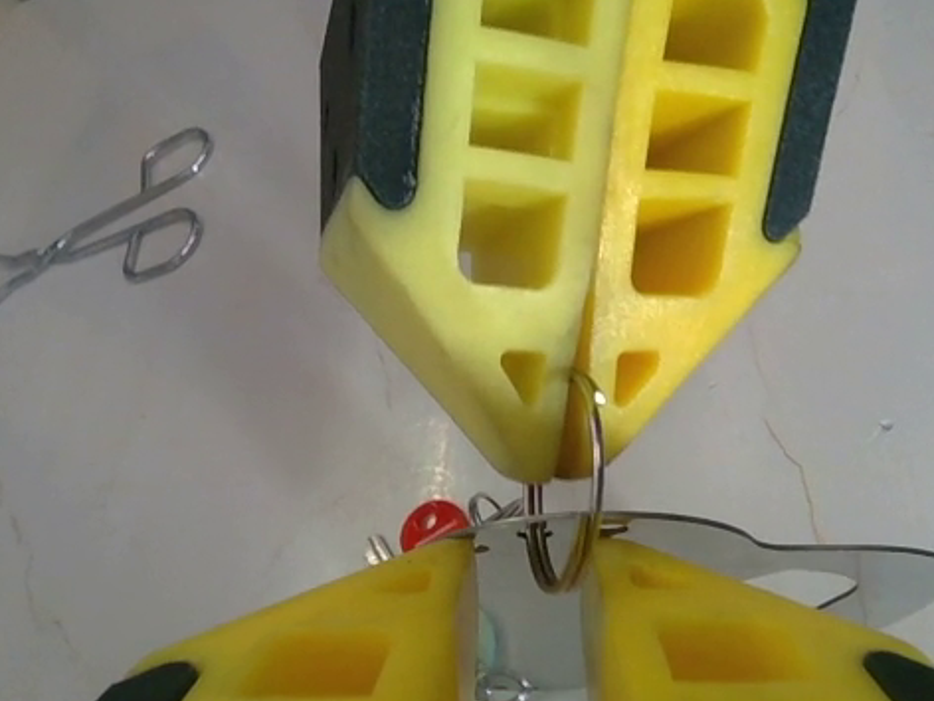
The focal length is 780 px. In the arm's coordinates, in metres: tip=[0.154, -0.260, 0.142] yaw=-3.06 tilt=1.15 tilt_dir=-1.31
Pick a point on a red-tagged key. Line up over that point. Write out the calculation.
Red-tagged key: at (442, 509)
Where the gripper would land: (548, 594)
Gap right in the picture ≈ -0.082 m
Gap up in the picture ≈ 0.069 m
Picture right, in the arm's axes = (cos(yaw), sin(yaw)) = (cos(-3.06), sin(-3.06)) = (-0.997, -0.082)
Picture up, in the arm's axes = (-sin(yaw), cos(yaw)) = (0.082, -0.997)
Move = gap right × picture right + gap up × picture up = -0.082 × (-0.997, -0.082) + 0.069 × (0.082, -0.997) = (0.087, -0.062) m
Target = tip + move = (0.154, -0.260) + (0.087, -0.062) = (0.241, -0.322) m
Length of the move = √(0.087² + (-0.062)²) = 0.107 m
Lined up before moving (within 0.02 m)? 0.107 ≥ 0.02, so no
